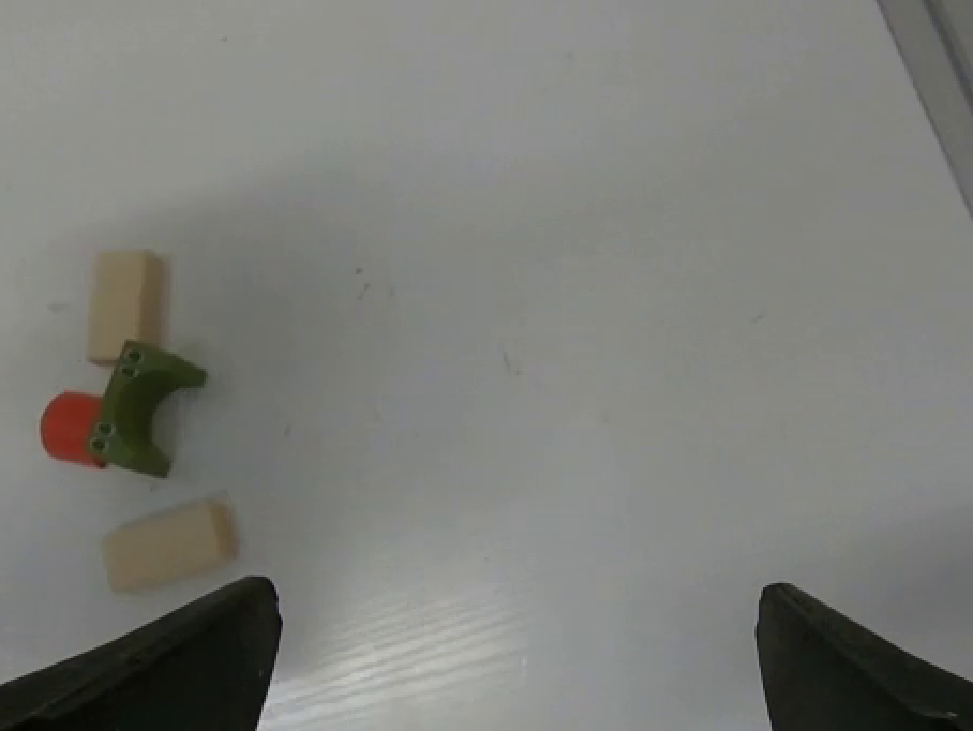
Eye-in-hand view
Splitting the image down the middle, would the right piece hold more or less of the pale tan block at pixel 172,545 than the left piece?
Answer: Less
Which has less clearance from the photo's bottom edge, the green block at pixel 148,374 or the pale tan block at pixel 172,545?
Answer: The pale tan block
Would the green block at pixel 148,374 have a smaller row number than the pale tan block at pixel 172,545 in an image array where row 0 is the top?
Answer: Yes
